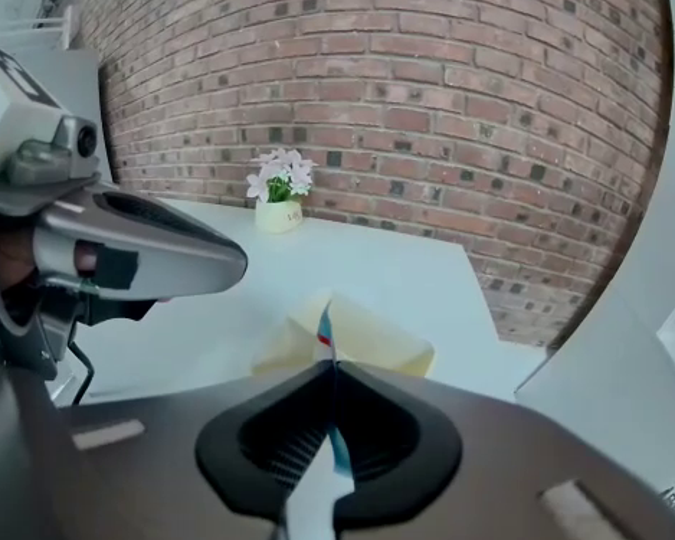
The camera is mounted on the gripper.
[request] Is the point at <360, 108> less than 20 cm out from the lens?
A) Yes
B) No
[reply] B
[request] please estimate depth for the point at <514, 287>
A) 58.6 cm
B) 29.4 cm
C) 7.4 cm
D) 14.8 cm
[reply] A
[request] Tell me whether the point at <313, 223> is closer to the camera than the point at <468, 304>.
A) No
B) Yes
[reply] A
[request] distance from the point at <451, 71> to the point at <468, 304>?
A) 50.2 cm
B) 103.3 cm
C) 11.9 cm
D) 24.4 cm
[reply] A
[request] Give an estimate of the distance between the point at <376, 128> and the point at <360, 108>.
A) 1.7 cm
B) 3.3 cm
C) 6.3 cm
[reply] C
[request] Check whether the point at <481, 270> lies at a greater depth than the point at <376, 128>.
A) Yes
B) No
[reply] A
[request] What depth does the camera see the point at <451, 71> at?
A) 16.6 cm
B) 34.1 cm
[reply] B
